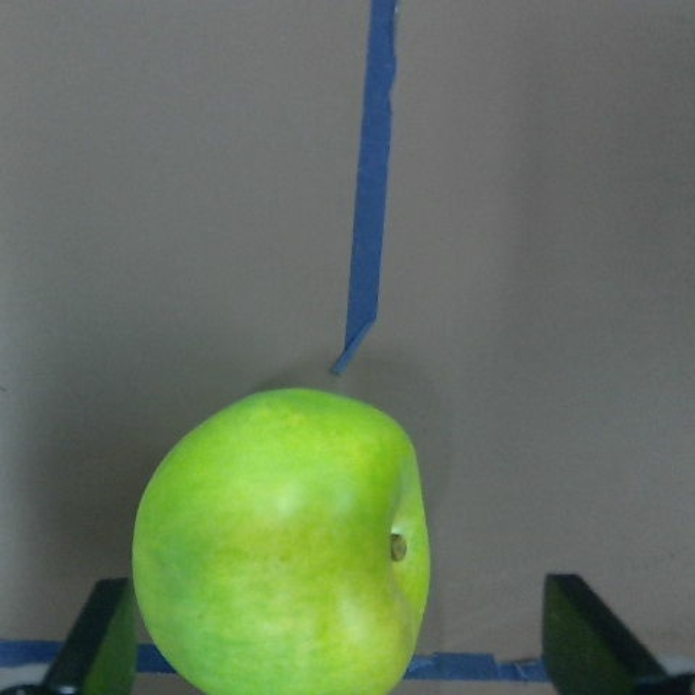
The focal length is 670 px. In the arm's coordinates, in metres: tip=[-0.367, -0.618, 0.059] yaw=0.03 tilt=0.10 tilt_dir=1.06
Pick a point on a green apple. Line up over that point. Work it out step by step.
Green apple: pixel (283, 542)
Going straight down, the gripper lands at: (334, 590)
Gap right in the image ≈ -0.012 m
Gap up in the image ≈ 0.013 m
Image right, in the arm's axes = (cos(yaw), sin(yaw)) = (cos(0.03), sin(0.03)) = (1.000, 0.030)
Image up, in the arm's axes = (-sin(yaw), cos(yaw)) = (-0.030, 1.000)
Move = gap right × image right + gap up × image up = -0.012 × (1.000, 0.030) + 0.013 × (-0.030, 1.000) = (-0.012, 0.013) m
New position = tip + move = (-0.367, -0.618) + (-0.012, 0.013) = (-0.379, -0.605) m
Distance to move = √((-0.012)² + 0.013²) = 0.018 m
Lined up before the move (within 0.02 m)? 0.018 < 0.02, so yes
